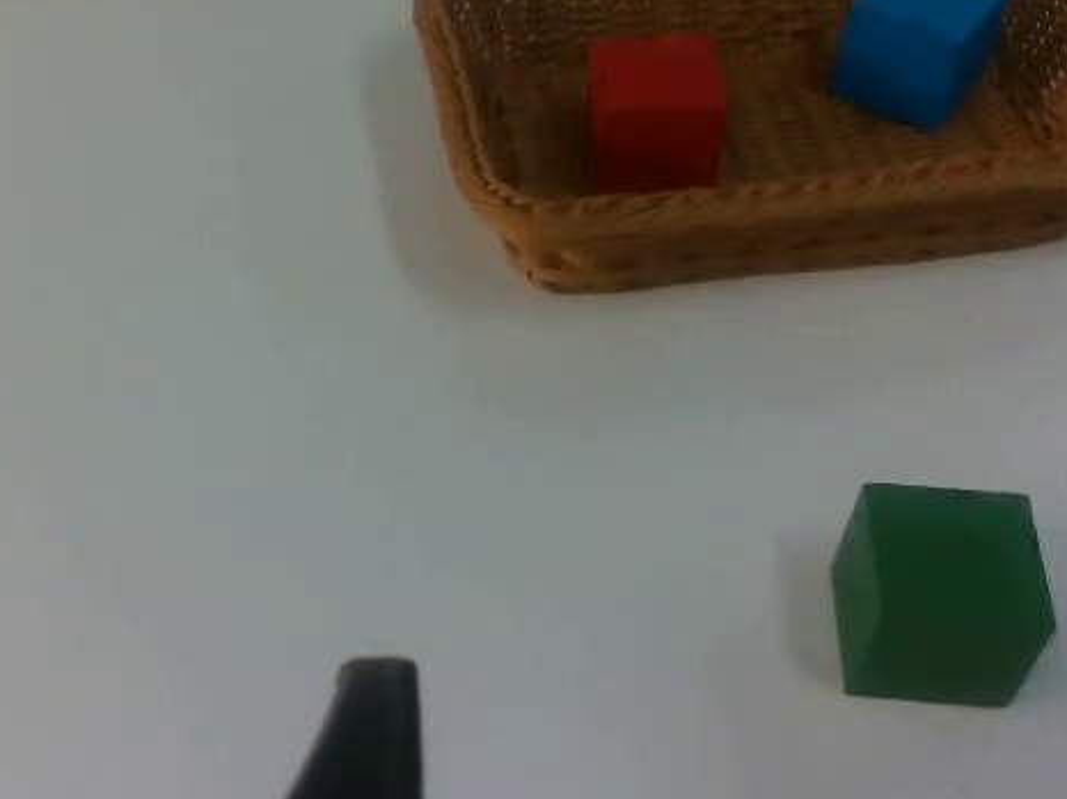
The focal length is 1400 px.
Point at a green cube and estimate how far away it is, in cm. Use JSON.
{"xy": [944, 605], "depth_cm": 41.2}
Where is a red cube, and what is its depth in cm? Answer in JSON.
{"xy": [658, 90], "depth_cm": 56.0}
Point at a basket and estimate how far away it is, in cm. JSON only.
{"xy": [832, 186], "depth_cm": 51.5}
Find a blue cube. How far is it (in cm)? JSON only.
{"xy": [923, 26], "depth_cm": 58.0}
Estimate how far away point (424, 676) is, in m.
0.456
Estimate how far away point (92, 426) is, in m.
0.533
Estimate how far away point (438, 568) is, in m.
0.484
